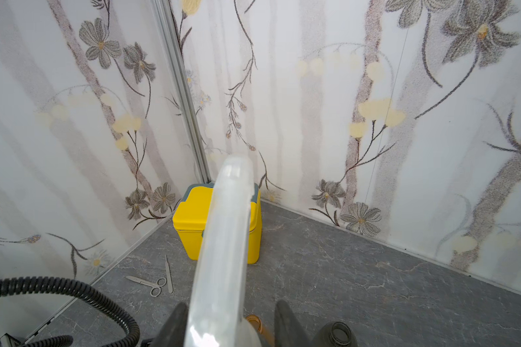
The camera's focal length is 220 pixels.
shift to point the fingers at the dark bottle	right: 15.0 cm; down: 23.5 cm
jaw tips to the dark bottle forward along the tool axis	13.3 cm
